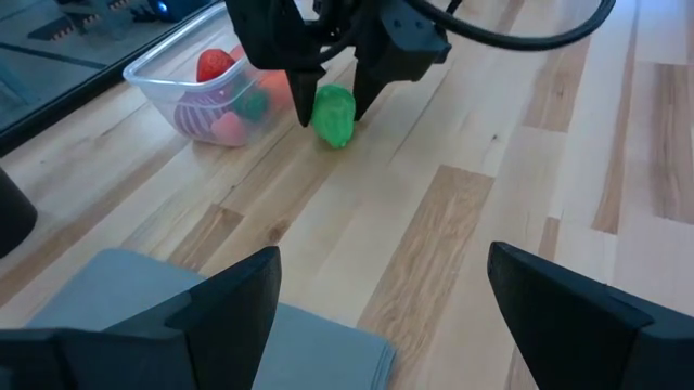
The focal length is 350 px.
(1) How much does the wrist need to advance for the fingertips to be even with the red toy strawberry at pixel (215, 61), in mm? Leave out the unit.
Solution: 303
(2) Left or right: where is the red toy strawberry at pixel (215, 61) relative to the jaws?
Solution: left
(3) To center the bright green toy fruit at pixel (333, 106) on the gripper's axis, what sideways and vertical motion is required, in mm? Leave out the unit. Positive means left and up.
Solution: +27, +25
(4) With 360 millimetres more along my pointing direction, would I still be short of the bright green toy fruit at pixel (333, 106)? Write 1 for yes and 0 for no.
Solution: 0
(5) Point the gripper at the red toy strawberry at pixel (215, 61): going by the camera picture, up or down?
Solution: up
